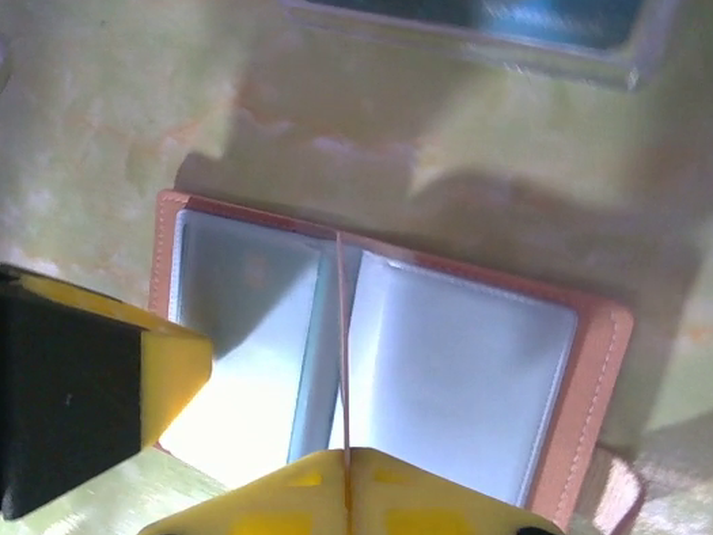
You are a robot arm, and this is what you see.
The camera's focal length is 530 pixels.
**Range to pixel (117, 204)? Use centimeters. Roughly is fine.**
~21 centimeters

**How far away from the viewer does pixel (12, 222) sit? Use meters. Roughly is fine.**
~0.24 meters

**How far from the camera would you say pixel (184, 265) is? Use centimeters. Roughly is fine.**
~19 centimeters

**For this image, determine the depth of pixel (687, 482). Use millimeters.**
~140 millimeters

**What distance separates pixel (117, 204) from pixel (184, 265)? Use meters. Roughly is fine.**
~0.05 meters

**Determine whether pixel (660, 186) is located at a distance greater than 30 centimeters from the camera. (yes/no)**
No

